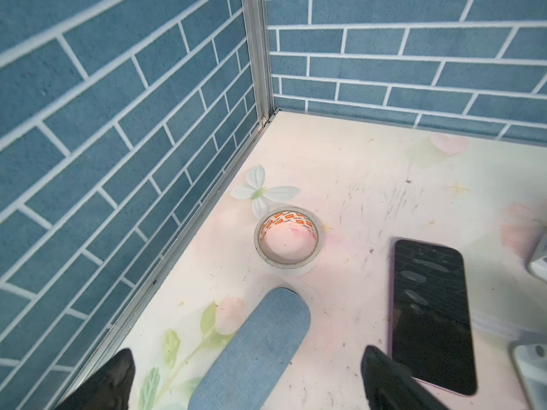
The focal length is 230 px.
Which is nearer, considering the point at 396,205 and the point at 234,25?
the point at 396,205

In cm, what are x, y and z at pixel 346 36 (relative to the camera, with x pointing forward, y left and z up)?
(44.0, -12.2, 26.9)

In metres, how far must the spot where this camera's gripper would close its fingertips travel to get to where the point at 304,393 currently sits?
0.194

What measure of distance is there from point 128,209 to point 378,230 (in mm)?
354

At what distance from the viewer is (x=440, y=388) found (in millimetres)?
228

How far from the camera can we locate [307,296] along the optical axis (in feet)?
0.954

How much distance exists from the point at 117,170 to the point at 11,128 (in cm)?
10.4

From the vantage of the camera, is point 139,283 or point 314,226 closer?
point 314,226

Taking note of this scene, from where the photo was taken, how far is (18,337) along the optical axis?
0.675 feet

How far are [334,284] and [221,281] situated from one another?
151 millimetres

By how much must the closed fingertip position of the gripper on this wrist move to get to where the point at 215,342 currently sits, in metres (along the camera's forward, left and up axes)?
(0.175, 0.059, -0.099)

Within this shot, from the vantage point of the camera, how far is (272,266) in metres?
0.317

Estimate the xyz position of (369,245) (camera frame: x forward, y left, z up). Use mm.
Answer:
(328, -128, -54)

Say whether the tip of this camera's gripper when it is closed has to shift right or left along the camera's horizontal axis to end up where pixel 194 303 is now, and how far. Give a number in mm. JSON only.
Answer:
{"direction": "left", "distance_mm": 96}

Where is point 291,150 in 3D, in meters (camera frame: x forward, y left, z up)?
(0.460, -0.031, 0.095)

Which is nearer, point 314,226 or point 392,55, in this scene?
point 314,226

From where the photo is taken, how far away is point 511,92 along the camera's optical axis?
411 mm

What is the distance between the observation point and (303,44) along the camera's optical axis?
0.474 meters

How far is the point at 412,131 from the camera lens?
1.499ft

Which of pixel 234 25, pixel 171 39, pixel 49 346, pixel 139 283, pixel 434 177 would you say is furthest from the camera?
pixel 234 25

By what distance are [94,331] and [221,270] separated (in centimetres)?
20.0

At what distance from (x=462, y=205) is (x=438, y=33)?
24.1 cm

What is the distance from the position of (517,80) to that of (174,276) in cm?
56.9

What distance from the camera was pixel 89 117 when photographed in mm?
233

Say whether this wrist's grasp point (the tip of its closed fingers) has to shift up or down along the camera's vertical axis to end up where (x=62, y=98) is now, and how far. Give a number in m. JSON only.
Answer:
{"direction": "up", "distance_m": 0.155}

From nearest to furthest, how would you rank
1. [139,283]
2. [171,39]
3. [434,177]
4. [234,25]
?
[171,39] → [139,283] → [434,177] → [234,25]

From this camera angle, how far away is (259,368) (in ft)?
0.726
